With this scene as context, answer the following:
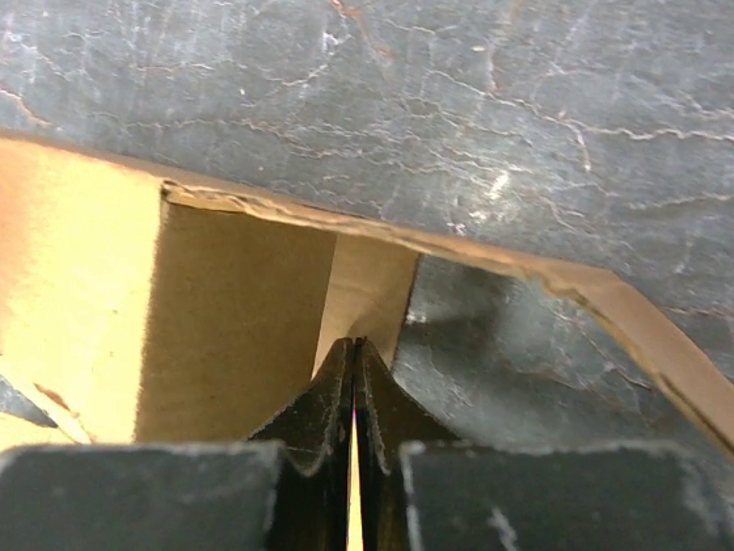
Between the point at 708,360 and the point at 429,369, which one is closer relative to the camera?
the point at 708,360

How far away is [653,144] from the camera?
12.0 cm

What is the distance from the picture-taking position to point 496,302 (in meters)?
0.140

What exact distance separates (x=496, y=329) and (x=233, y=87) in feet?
0.414

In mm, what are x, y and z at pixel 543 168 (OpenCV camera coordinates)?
(45, -27, 133)

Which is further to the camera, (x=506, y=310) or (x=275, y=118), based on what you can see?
(x=275, y=118)

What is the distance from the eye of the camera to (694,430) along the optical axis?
118 mm

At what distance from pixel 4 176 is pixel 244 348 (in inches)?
2.30

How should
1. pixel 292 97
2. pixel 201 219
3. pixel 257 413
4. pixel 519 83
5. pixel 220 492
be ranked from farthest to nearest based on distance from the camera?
pixel 292 97
pixel 519 83
pixel 257 413
pixel 201 219
pixel 220 492

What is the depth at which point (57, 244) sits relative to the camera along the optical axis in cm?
9.2

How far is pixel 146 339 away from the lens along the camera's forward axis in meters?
0.081

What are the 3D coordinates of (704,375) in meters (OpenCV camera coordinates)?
(0.076, 0.022, 0.114)

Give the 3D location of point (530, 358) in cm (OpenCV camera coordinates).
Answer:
(4.3, 2.2, 13.6)

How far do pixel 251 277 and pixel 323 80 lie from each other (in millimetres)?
91

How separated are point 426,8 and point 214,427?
12.5 cm

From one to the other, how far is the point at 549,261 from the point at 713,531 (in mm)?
103

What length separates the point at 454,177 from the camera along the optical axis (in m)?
0.145

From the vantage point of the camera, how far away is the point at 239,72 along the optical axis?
18.5 centimetres

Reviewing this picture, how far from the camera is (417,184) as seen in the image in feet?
0.495

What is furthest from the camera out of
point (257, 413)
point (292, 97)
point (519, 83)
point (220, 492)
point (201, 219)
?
point (292, 97)

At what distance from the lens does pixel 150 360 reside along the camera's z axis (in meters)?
0.083

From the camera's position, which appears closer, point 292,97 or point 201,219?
point 201,219

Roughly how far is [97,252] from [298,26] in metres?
0.118
